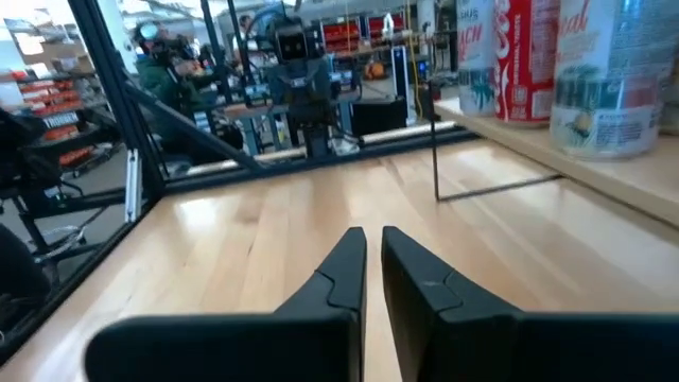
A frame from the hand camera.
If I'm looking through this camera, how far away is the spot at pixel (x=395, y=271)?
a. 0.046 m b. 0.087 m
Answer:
b
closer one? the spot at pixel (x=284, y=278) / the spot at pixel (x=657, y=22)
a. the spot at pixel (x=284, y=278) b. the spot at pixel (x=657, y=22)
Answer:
b
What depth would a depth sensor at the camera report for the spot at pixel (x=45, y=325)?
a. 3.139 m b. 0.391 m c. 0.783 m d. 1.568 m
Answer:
b
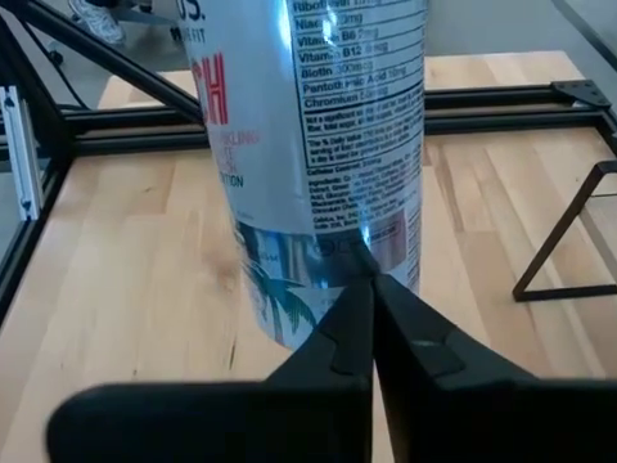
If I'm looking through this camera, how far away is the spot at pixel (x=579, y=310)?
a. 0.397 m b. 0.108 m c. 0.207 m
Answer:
a
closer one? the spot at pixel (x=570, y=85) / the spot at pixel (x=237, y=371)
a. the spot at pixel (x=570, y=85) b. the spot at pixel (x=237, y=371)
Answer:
b
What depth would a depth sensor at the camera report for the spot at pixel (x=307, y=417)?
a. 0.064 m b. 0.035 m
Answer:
b
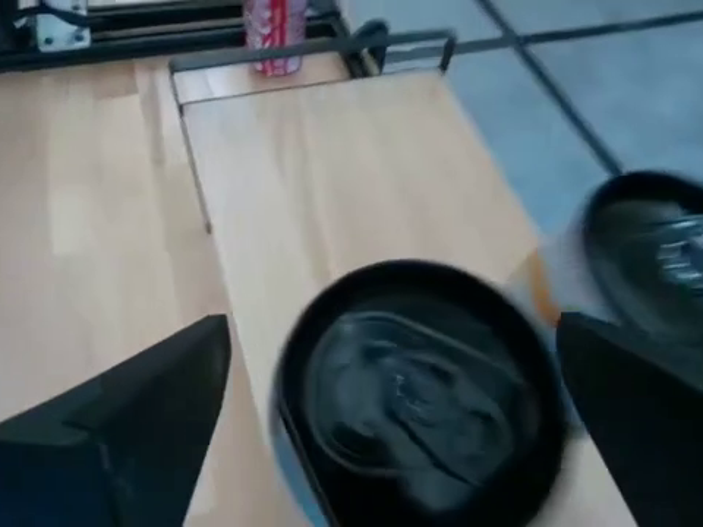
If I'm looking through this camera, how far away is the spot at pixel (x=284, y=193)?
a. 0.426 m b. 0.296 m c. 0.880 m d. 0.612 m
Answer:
b
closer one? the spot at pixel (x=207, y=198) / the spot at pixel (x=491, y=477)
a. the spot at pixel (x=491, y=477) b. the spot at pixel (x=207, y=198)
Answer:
a
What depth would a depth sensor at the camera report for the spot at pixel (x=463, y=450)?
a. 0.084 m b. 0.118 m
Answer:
a
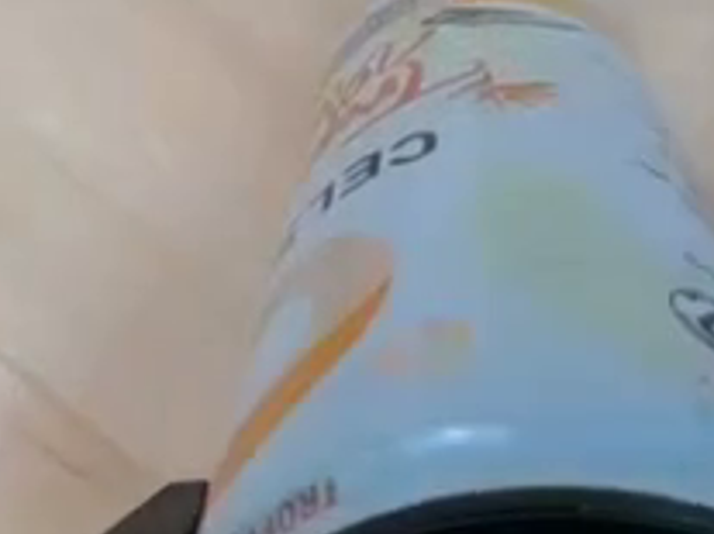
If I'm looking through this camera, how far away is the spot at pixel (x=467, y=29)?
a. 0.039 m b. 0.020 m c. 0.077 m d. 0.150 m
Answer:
d
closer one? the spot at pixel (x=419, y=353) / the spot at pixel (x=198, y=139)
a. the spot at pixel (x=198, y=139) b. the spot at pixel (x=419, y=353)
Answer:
b
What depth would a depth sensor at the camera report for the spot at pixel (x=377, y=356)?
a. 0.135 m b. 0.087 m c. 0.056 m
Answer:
b
